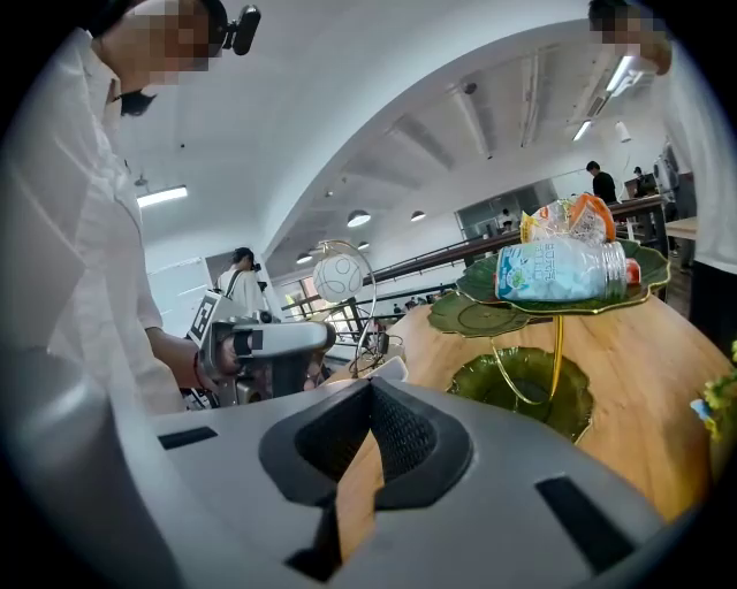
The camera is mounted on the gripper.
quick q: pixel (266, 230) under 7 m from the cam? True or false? true
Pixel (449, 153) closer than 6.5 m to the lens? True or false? true
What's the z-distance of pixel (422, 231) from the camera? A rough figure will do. 5.8 m
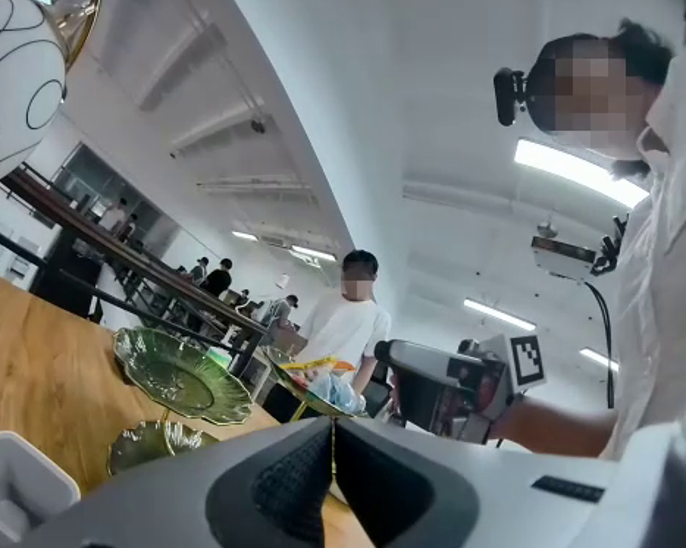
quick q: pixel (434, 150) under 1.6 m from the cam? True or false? false
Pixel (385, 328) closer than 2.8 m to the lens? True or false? true
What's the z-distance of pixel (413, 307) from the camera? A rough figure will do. 4.8 m
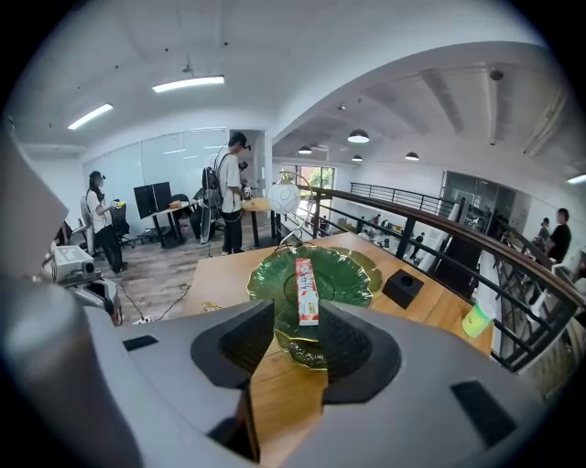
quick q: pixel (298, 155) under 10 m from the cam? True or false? true
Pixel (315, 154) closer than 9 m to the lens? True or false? true
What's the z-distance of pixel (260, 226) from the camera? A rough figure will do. 3.3 m
